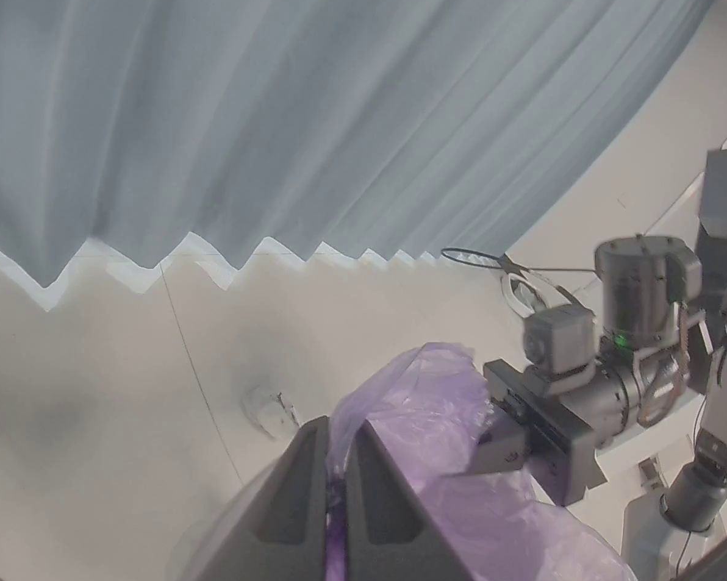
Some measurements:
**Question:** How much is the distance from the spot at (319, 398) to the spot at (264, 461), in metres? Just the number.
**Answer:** 0.18

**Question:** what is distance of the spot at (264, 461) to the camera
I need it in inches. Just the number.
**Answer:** 18

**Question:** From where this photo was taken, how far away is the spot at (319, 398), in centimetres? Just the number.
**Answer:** 62

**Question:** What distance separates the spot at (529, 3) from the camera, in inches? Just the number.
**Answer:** 18

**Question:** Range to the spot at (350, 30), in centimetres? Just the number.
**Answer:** 38

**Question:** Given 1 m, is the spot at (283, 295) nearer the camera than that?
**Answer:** Yes.

